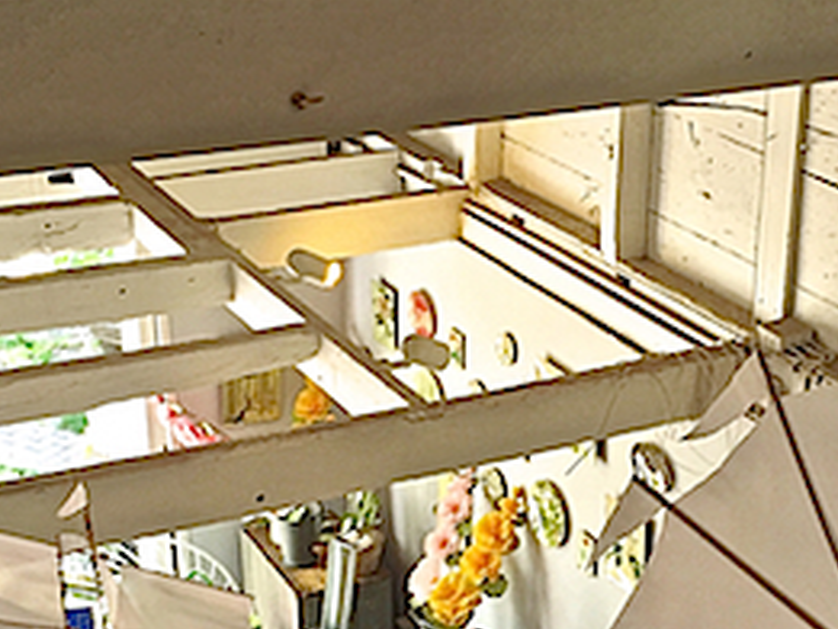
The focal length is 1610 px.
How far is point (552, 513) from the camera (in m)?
5.619
